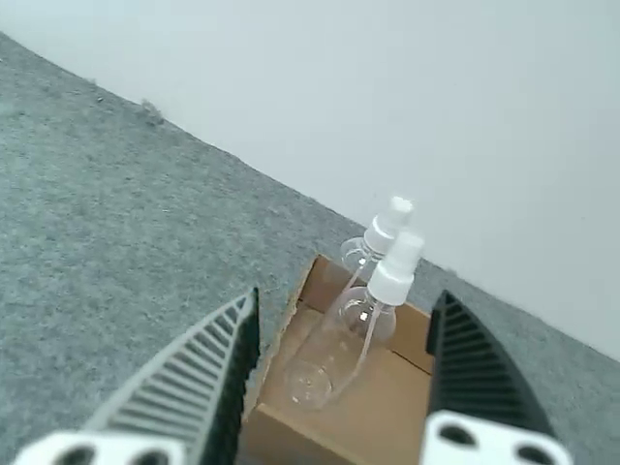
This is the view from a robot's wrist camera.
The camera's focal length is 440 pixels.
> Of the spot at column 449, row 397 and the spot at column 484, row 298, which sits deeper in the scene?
spot at column 484, row 298
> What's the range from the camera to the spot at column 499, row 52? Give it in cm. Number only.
44.1
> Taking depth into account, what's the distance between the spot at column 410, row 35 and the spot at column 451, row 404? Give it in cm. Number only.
44.4
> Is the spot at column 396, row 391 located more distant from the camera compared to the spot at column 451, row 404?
yes
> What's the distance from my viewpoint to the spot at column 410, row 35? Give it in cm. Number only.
45.2
